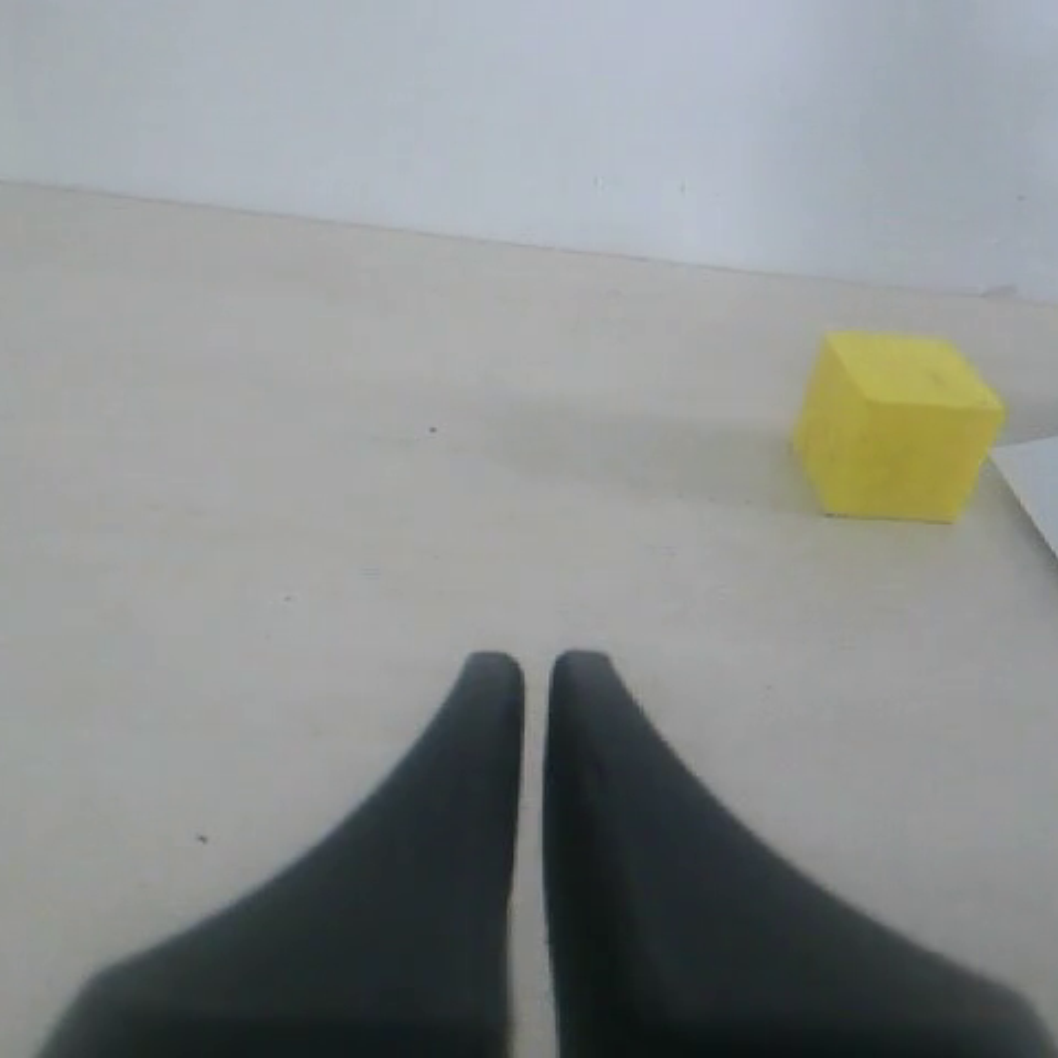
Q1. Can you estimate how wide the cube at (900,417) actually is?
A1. 8.6 cm.

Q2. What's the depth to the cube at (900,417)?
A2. 45.0 cm.

